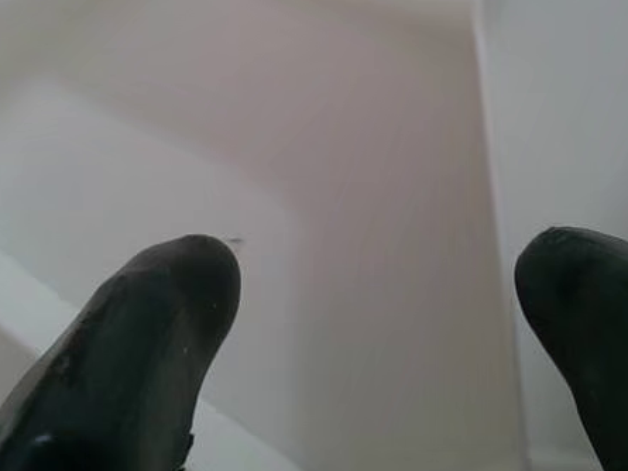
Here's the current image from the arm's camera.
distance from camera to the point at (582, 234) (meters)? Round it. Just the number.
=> 0.09
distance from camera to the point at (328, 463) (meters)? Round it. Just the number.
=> 0.14
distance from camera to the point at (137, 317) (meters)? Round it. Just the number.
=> 0.07
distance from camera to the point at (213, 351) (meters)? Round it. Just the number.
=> 0.10
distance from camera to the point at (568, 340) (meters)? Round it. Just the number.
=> 0.09
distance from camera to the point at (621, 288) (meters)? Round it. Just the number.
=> 0.07
